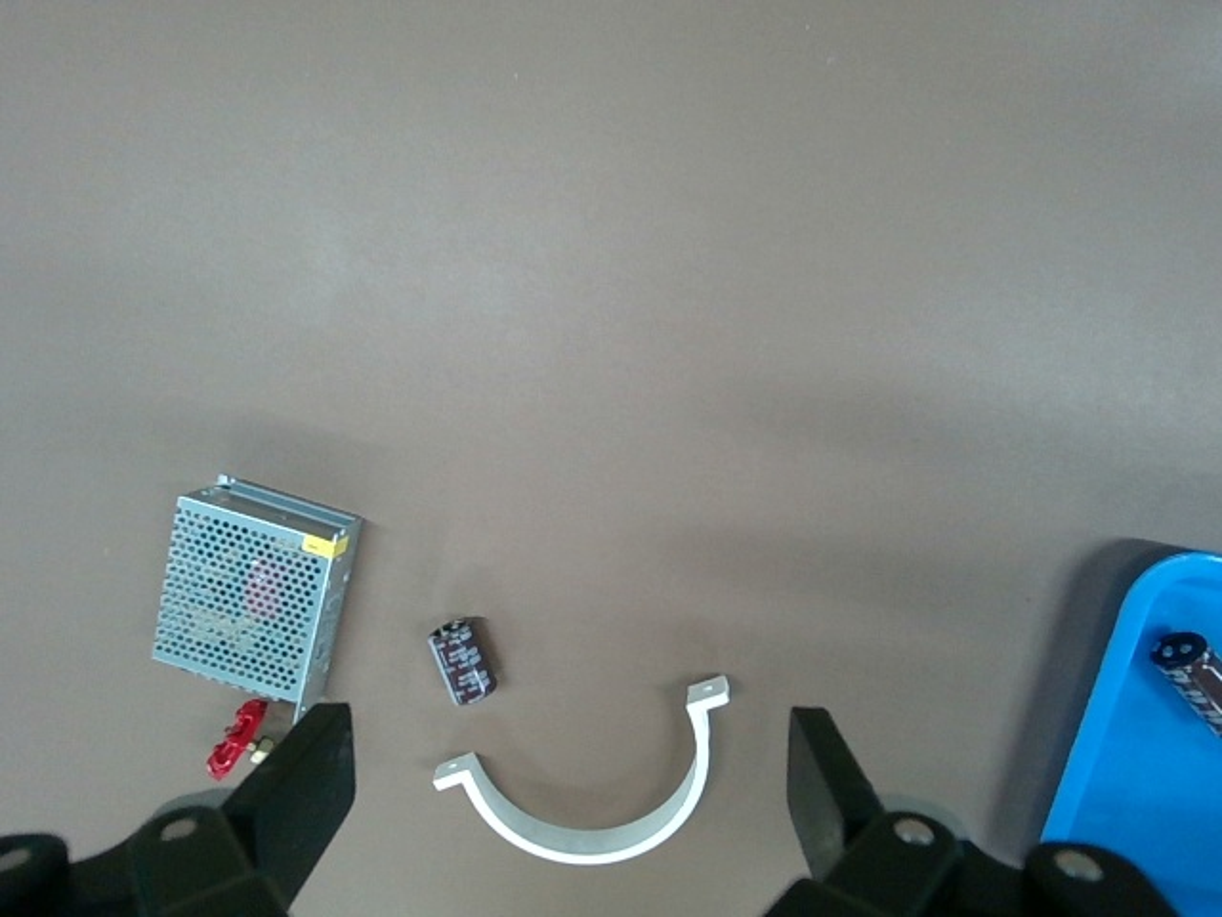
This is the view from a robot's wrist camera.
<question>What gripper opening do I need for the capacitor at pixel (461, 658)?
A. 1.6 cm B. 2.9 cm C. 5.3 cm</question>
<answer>B. 2.9 cm</answer>
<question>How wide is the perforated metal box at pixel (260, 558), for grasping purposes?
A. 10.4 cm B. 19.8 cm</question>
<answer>A. 10.4 cm</answer>
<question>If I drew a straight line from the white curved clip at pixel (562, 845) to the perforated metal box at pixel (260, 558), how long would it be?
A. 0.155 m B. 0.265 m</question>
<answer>B. 0.265 m</answer>
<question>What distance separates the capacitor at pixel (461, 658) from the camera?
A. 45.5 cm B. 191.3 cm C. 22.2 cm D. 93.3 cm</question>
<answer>A. 45.5 cm</answer>
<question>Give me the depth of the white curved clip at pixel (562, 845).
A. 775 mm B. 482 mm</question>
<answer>B. 482 mm</answer>
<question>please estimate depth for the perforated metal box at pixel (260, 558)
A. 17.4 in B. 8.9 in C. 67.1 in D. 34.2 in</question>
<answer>A. 17.4 in</answer>
